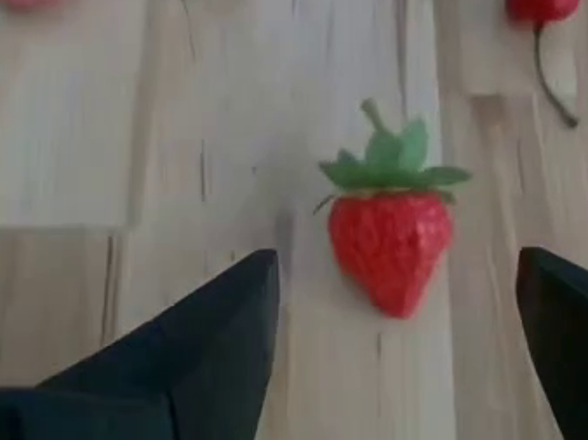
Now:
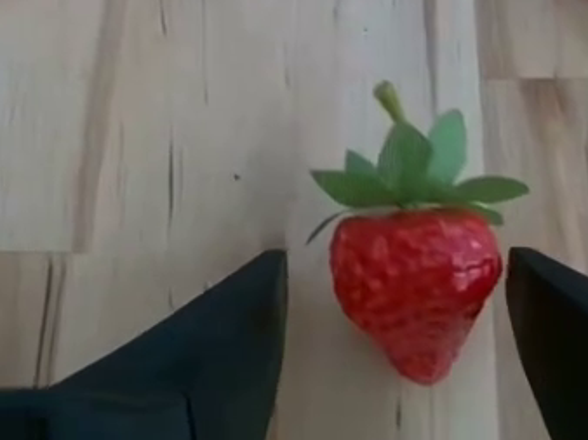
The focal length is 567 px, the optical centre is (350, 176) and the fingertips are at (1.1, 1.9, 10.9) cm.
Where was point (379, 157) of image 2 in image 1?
[364, 153]
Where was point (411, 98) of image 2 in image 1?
[387, 109]
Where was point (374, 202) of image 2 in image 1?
[362, 185]
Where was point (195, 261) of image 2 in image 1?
[224, 234]
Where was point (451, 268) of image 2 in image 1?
[416, 232]
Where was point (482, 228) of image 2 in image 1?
[439, 204]
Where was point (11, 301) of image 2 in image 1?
[80, 267]
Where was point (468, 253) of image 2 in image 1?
[429, 221]
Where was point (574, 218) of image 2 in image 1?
[509, 199]
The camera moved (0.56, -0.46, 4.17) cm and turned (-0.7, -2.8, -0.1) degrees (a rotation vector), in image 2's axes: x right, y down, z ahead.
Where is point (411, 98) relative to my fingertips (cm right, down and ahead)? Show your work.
Match in image 1: (387, 109)
Lens distortion: small
Corrected for the turn = (387, 109) rotated by (0.7, 2.8, 0.1) degrees = (415, 102)
Parallax in x = 415 - 411 = 4 px, too small to triangulate
Estimated depth ≈ 13.7 cm
Right of the camera = (x - centre x) × depth / focal length = (411 - 350) × 13.7 / 567 = 1.5 cm
Down from the camera = (y - centre y) × depth / focal length = (98 - 176) × 13.7 / 567 = -1.9 cm
Offset = (right, down, depth) - fingertips = (1.5, -1.9, 13.7) - (1.1, 1.9, 10.9) = (0.4, -3.8, 2.8) cm
Between the fingers? no
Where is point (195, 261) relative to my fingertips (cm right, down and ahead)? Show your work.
Match in image 1: (224, 234)
Lens distortion: small
Corrected for the turn = (224, 234) rotated by (0.7, 2.8, 0.1) degrees = (253, 226)
Parallax in x = 253 - 195 = 58 px
Pixels from centre = 253 - 350 = -97 px
Depth = (focal length × move right - pixels from centre × move ahead) / parallax = (567 × 0.56 - (-97) × 4.17) / 58 = (317.52 - (-404.49)) / 58 = 722.01 / 58 = 12.4 cm
Right of the camera = (x - centre x) × depth / focal length = (195 - 350) × 12.4 / 567 = -3.4 cm
Down from the camera = (y - centre y) × depth / focal length = (261 - 176) × 12.4 / 567 = 1.9 cm
Offset = (right, down, depth) - fingertips = (-3.4, 1.9, 12.4) - (1.1, 1.9, 10.9) = (-4.5, 0.0, 1.5) cm
Between the fingers? maybe
